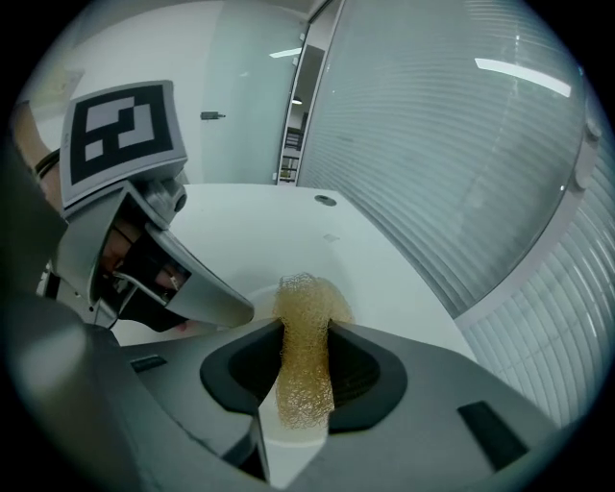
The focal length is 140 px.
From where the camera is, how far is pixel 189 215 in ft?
0.757

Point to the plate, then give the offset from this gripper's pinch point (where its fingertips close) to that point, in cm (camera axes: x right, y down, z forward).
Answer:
(265, 301), offset (-4.0, 1.1, 4.5)

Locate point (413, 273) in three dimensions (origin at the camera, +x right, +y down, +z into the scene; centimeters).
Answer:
(20.8, 5.9, 24.7)

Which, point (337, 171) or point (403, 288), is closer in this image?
point (403, 288)

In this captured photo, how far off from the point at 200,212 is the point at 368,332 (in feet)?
1.059

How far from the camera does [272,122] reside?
4.310 feet

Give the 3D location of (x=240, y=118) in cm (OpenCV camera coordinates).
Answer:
(-69.1, -127.9, 112.6)

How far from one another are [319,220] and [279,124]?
1.716m

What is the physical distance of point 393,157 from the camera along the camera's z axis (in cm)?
34.3

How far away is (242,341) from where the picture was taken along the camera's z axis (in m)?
0.066

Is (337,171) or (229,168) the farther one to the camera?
(229,168)

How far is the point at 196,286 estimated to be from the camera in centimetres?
7.0

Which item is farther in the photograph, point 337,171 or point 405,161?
point 337,171

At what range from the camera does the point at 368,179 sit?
1.455 ft

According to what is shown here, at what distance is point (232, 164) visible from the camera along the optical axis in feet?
4.706

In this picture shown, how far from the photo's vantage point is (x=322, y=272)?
0.673 feet

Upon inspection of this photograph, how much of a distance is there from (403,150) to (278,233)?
393 millimetres

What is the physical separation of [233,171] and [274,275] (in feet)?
5.905

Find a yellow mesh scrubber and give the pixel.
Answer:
(303,358)
